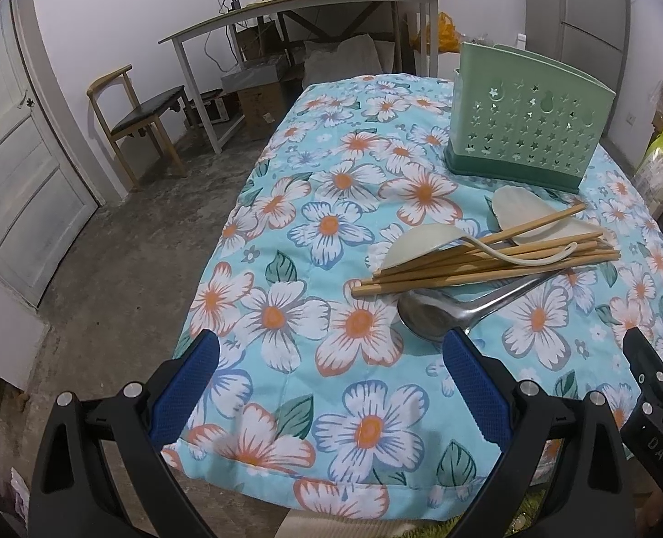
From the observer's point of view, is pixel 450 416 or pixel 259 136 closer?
pixel 450 416

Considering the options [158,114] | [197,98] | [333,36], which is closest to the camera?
[158,114]

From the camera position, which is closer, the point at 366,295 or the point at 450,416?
the point at 450,416

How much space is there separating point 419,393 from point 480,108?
0.804 feet

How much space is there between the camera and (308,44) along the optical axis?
1209 millimetres

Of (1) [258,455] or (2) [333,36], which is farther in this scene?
(2) [333,36]

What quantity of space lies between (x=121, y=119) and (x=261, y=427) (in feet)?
5.77

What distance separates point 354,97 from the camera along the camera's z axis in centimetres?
37.4

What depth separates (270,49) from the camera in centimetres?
145.3

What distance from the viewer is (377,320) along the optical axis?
0.18 meters

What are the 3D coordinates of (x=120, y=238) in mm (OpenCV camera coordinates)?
(-1027, -136, 1075)

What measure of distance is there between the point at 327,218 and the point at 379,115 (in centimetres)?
20.7

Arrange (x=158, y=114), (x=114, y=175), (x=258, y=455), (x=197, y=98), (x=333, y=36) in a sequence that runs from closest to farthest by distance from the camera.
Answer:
(x=258, y=455) → (x=158, y=114) → (x=197, y=98) → (x=114, y=175) → (x=333, y=36)

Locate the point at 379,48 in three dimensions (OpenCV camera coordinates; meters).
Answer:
(0.267, -1.218, 1.190)

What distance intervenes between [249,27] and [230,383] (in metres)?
2.15

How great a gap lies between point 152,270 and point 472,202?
42.01 inches

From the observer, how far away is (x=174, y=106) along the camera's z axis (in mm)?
1201

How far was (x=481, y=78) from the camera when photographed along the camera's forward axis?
17.7cm

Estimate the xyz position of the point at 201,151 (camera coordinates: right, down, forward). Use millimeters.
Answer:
(-757, -673, 1406)

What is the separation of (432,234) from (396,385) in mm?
95

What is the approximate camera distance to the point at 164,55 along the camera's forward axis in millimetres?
1210

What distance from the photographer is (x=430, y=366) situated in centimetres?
15.8

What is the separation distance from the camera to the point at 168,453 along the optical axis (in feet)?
0.45
